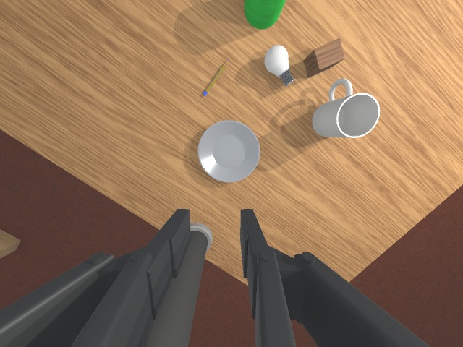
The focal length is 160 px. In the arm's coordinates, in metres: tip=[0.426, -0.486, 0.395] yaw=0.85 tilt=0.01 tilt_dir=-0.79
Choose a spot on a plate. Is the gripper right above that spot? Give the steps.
Plate: pixel (228, 151)
Going straight down, the gripper lands at: (226, 156)
Offset right in the picture: about 0.004 m
Offset up in the picture: about 0.012 m
Picture right, in the arm's axes = (cos(yaw), sin(yaw)) = (cos(0.85), sin(0.85)) = (0.660, 0.751)
Picture up, in the arm's axes = (-sin(yaw), cos(yaw)) = (-0.751, 0.660)
Move = offset right * picture right + offset up * picture up = 0.004 * (0.660, 0.751) + 0.012 * (-0.751, 0.660) = (-0.006, 0.011) m
Goal = tip + move = (0.426, -0.486) + (-0.006, 0.011) = (0.420, -0.475) m
Length of the move = sqrt((-0.006)^2 + 0.011^2) = 0.013 m
Lined up (within 0.02 m)? 0.013 < 0.02, so yes
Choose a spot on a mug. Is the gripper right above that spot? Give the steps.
Mug: pixel (350, 115)
Going straight down, the gripper lands at: (226, 156)
Offset right in the picture: about 0.283 m
Offset up in the picture: about 0.095 m
Picture right, in the arm's axes = (cos(yaw), sin(yaw)) = (cos(0.85), sin(0.85)) = (0.660, 0.751)
Picture up, in the arm's axes = (-sin(yaw), cos(yaw)) = (-0.751, 0.660)
Move = offset right * picture right + offset up * picture up = 0.283 * (0.660, 0.751) + 0.095 * (-0.751, 0.660) = (0.115, 0.275) m
Goal = tip + move = (0.426, -0.486) + (0.115, 0.275) = (0.541, -0.211) m
Length of the move = sqrt(0.115^2 + 0.275^2) = 0.298 m
Lined up (within 0.02 m)? 0.298 >= 0.02, so no
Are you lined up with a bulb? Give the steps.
Bulb: pixel (278, 63)
Going straight down, the gripper lands at: (226, 156)
Offset right in the picture: about 0.107 m
Offset up in the picture: about 0.191 m
Picture right, in the arm's axes = (cos(yaw), sin(yaw)) = (cos(0.85), sin(0.85)) = (0.660, 0.751)
Picture up, in the arm's axes = (-sin(yaw), cos(yaw)) = (-0.751, 0.660)
Move = offset right * picture right + offset up * picture up = 0.107 * (0.660, 0.751) + 0.191 * (-0.751, 0.660) = (-0.073, 0.206) m
Goal = tip + move = (0.426, -0.486) + (-0.073, 0.206) = (0.353, -0.280) m
Length of the move = sqrt((-0.073)^2 + 0.206^2) = 0.219 m
Lined up (within 0.02 m)? 0.219 >= 0.02, so no
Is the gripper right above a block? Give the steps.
Block: pixel (323, 58)
Going straight down, the gripper lands at: (226, 156)
Offset right in the picture: about 0.192 m
Offset up in the picture: about 0.198 m
Picture right, in the arm's axes = (cos(yaw), sin(yaw)) = (cos(0.85), sin(0.85)) = (0.660, 0.751)
Picture up, in the arm's axes = (-sin(yaw), cos(yaw)) = (-0.751, 0.660)
Move = offset right * picture right + offset up * picture up = 0.192 * (0.660, 0.751) + 0.198 * (-0.751, 0.660) = (-0.022, 0.275) m
Goal = tip + move = (0.426, -0.486) + (-0.022, 0.275) = (0.404, -0.211) m
Length of the move = sqrt((-0.022)^2 + 0.275^2) = 0.276 m
Lined up (within 0.02 m)? 0.276 >= 0.02, so no
